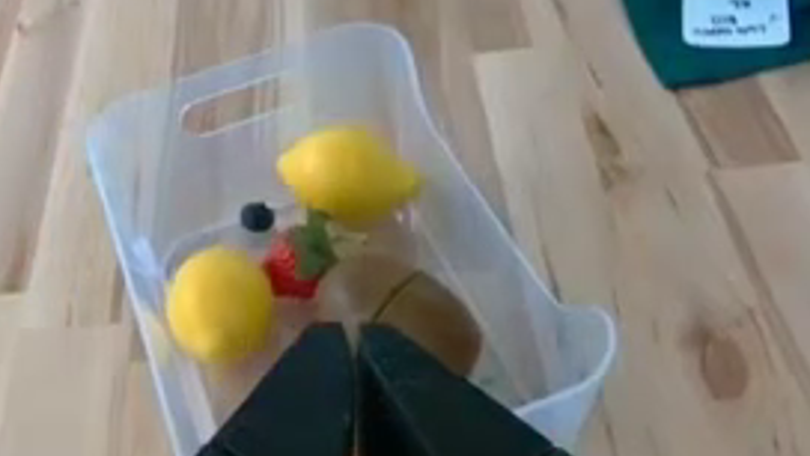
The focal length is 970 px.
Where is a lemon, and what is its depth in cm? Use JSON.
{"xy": [221, 287], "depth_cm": 37.4}
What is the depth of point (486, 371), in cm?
37.5
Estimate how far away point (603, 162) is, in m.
0.439
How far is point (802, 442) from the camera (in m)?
0.337
